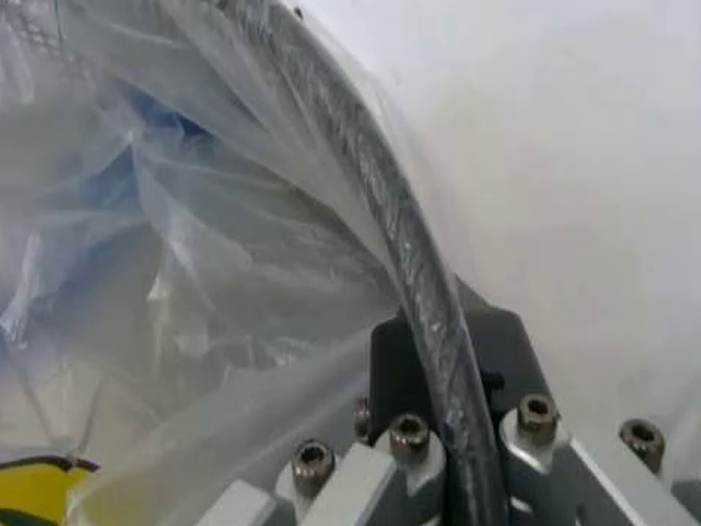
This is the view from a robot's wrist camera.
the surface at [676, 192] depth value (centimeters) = 33.0
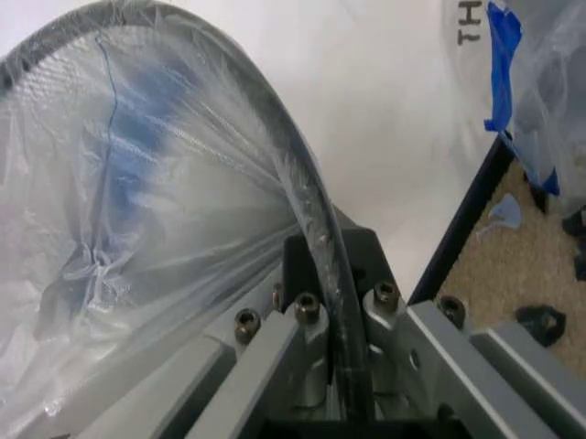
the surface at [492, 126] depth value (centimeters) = 37.4
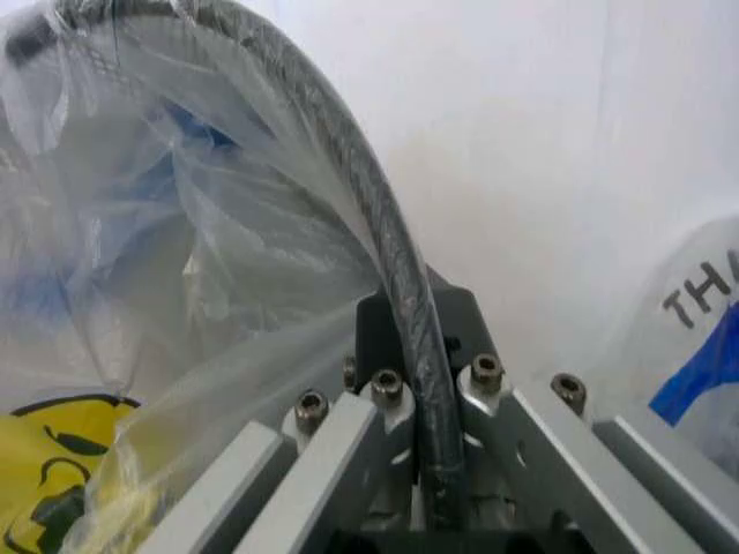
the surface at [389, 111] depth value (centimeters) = 35.2
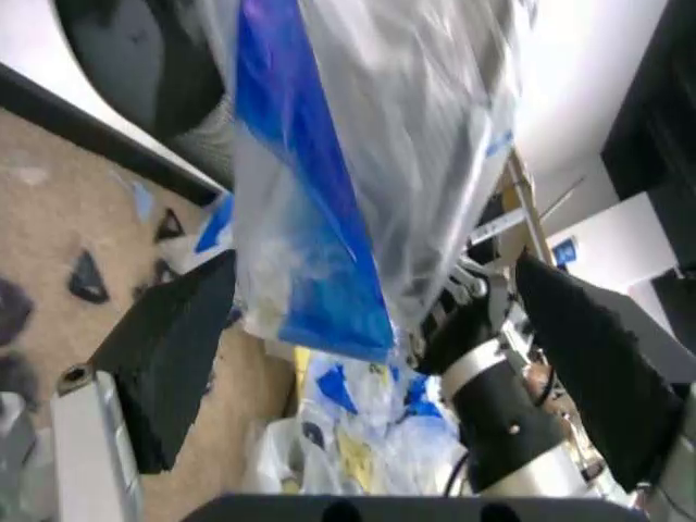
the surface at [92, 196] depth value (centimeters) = 50.4
